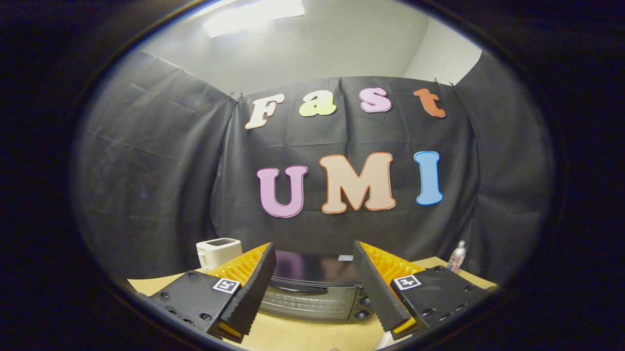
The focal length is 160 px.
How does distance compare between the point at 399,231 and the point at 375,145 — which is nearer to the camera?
the point at 399,231

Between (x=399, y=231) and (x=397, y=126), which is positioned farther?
(x=397, y=126)

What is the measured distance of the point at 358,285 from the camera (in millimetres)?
255

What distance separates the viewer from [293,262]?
41.5 cm

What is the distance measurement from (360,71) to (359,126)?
1.41 m

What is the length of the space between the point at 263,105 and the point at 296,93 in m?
0.26

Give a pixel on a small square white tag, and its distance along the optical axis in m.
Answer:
[227, 285], 0.059 m

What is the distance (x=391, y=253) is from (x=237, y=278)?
0.81m

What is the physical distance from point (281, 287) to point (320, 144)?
75.9cm

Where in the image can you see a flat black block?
(195, 295)

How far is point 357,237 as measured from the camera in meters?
0.72

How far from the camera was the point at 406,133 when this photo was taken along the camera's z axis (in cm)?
73.4

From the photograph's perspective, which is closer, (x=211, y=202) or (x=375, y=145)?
(x=375, y=145)

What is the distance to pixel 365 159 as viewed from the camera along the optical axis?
2.503ft

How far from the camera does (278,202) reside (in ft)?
2.76

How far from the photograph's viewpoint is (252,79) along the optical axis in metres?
1.38

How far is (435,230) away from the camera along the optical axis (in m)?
0.63

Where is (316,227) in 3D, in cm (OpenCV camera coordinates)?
(-0.2, 26.2, 77.4)

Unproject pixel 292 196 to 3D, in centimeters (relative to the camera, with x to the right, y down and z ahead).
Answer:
(-12.4, 8.5, 82.4)
